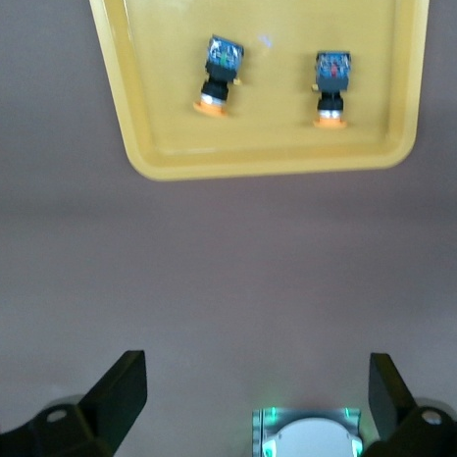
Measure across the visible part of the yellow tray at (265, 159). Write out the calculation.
Actual span ≈ 33.6 cm
Edge pixels: (110, 83), (421, 83)
Span in pixels = 421 − 110 = 311 px
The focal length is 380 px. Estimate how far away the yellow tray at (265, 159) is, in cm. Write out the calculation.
Distance from the camera = focal length × actual span ÷ span in pixels = 380 × 33.6 ÷ 311 = 41.1 cm
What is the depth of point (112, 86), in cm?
40.2
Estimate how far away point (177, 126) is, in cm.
45.0
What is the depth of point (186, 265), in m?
0.534
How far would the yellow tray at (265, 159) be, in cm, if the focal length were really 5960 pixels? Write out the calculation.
Distance from the camera = focal length × actual span ÷ span in pixels = 5960 × 33.6 ÷ 311 = 643.9 cm
